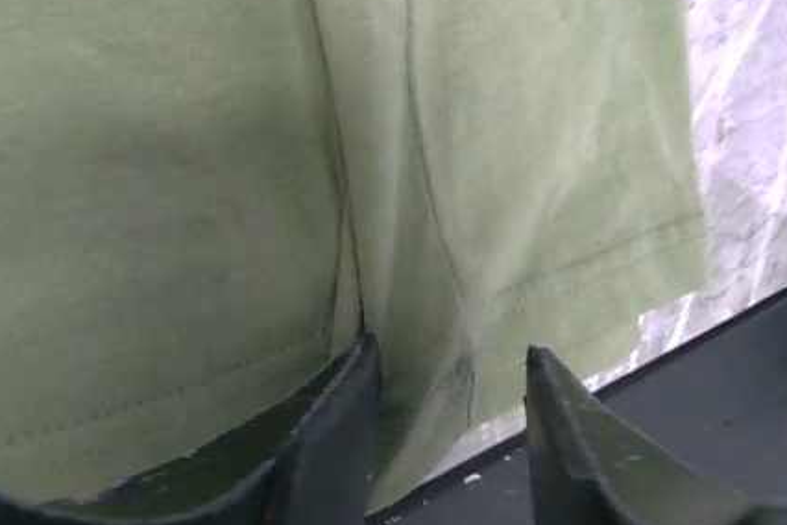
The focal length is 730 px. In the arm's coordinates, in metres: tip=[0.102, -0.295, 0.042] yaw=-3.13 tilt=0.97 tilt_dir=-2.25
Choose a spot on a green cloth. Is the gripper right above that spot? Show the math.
Green cloth: at (250, 87)
Spot straight below the gripper: (399, 340)
Offset right in the picture ≈ -0.026 m
Offset up in the picture ≈ 0.054 m
Picture right, in the arm's axes = (cos(yaw), sin(yaw)) = (cos(-3.13), sin(-3.13)) = (-1.000, -0.012)
Picture up, in the arm's axes = (-sin(yaw), cos(yaw)) = (0.012, -1.000)
Move = offset right × picture right + offset up × picture up = -0.026 × (-1.000, -0.012) + 0.054 × (0.012, -1.000) = (0.027, -0.054) m
New position = tip + move = (0.102, -0.295) + (0.027, -0.054) = (0.129, -0.349) m
Length of the move = √(0.027² + (-0.054)²) = 0.060 m
Lined up (within 0.02 m)? 0.060 ≥ 0.02, so no
